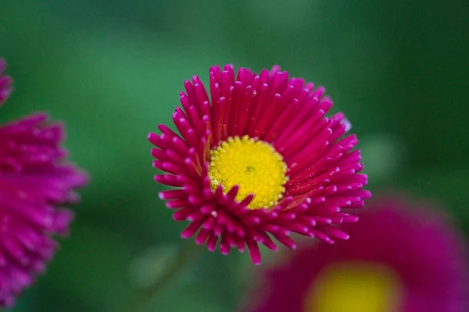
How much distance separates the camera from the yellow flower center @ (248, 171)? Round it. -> 16 cm
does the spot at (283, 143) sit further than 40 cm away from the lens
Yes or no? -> no
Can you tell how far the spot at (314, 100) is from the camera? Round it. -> 15 cm
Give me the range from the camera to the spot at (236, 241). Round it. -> 14 cm
